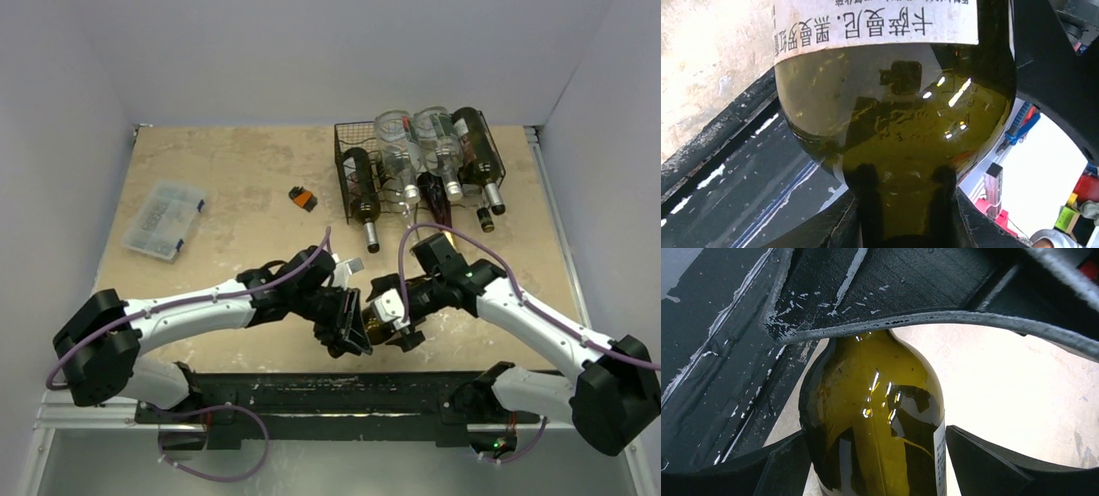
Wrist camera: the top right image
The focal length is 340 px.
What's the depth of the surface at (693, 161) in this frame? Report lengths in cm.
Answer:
~21.7 cm.
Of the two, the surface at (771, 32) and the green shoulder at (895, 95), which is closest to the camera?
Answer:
The green shoulder at (895, 95).
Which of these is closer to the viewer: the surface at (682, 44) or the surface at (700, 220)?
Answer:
The surface at (682, 44).
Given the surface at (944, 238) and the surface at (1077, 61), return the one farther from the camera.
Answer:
The surface at (1077, 61).
